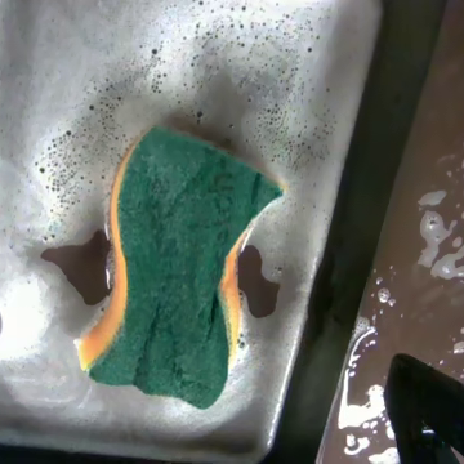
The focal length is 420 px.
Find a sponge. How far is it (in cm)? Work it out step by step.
Position in the image: (175, 263)
Edges: (140, 388), (209, 146)
Size in the image = √((209 - 140)² + (388 - 146)²) = 252 px
Real size ≈ 10.8 cm
Depth = focal length × real size / size in the image = 420 × 10.8 / 252 = 18.0 cm
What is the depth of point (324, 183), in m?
0.202
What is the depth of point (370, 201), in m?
0.200
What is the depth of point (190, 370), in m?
0.183
